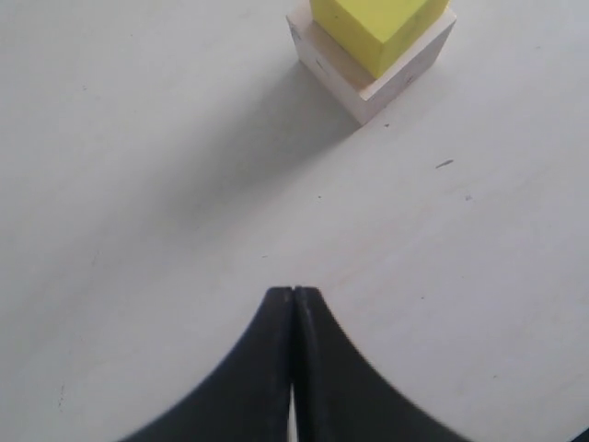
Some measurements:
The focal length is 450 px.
Input: Straight-line distance, the surface at (306, 348) to the tower located at (377, 54) in centimetres?
Output: 20.6cm
Input: Guess how far the tower located at (377, 54) is from the lens. [centimetres]
Output: 25.6cm
Input: Estimate the distance from the camera to the surface at (487, 408). [centimetres]
Output: 34.9cm
Input: The surface at (278, 403) and the surface at (395, 264): which one is nearer to the camera?
Output: The surface at (278, 403)
Input: Of the two, the surface at (453, 113) and the surface at (283, 338), which one is farther back?
Output: The surface at (453, 113)
